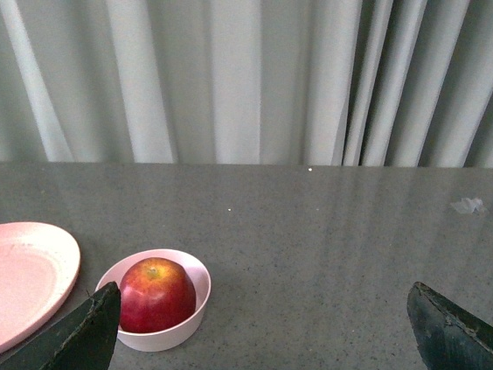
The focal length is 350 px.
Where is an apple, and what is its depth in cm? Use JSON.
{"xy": [158, 293], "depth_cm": 32.5}
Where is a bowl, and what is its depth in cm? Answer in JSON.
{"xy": [168, 338], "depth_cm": 33.0}
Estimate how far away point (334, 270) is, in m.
0.45
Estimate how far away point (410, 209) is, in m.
0.58
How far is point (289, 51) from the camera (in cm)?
61.2
